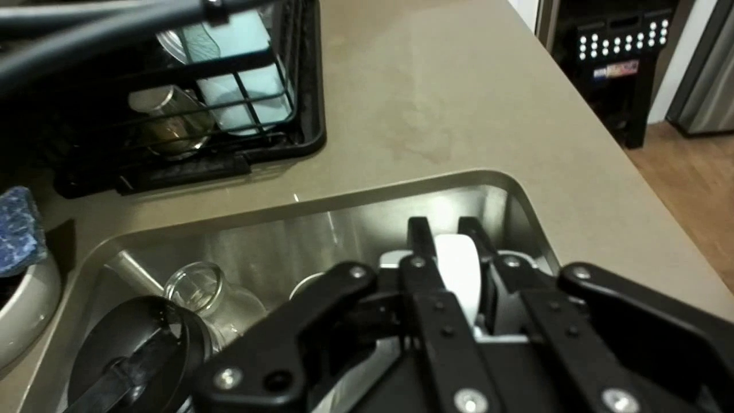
Looking at this photo, what's the depth of the point at (51, 324)?
Options: 34 cm | 88 cm | 21 cm | 55 cm
34 cm
Does the camera see the point at (590, 18) at a greater distance than the point at (278, 74)?
Options: No | Yes
Yes
Where along the depth axis is the point at (182, 117), counting from the camera?
Options: 72 cm | 42 cm
42 cm
Need to know the nearer one: the point at (639, 392) or the point at (703, 226).
Options: the point at (703, 226) | the point at (639, 392)
the point at (639, 392)
is the point at (374, 201) closer than 18 cm to the camera
Options: Yes | No
No
What's the distance between the point at (590, 18) and the point at (182, 117)?
Options: 64 cm | 32 cm | 125 cm | 247 cm
125 cm
Based on this photo, what's the distance between the point at (703, 226) and the point at (639, 392)?
Options: 71 cm | 156 cm | 752 cm | 343 cm
156 cm
